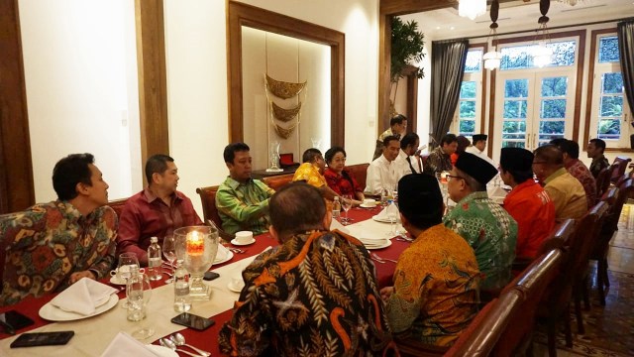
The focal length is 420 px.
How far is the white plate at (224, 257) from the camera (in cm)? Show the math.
Edges: (213, 264), (232, 253)
True span ≈ 10.4 cm
Span in the image = √((232 - 213)² + (264 - 253)²) = 22 px
Depth = focal length × true span / span in the image = 420 × 10.4 / 22 = 198.5 cm
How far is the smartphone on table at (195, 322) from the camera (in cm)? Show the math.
Edges: (174, 316), (211, 326)
True span ≈ 11.8 cm
Span in the image = √((211 - 174)² + (326 - 316)²) = 38 px
Depth = focal length × true span / span in the image = 420 × 11.8 / 38 = 130.4 cm
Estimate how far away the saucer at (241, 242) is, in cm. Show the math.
Edges: (230, 242), (255, 241)
True span ≈ 12.9 cm
Span in the image = √((255 - 230)² + (242 - 241)²) = 25 px
Depth = focal length × true span / span in the image = 420 × 12.9 / 25 = 216.7 cm
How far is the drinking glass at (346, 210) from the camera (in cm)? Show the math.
Edges: (346, 196), (347, 223)
True span ≈ 17.8 cm
Span in the image = √((347 - 346)² + (223 - 196)²) = 27 px
Depth = focal length × true span / span in the image = 420 × 17.8 / 27 = 276.9 cm
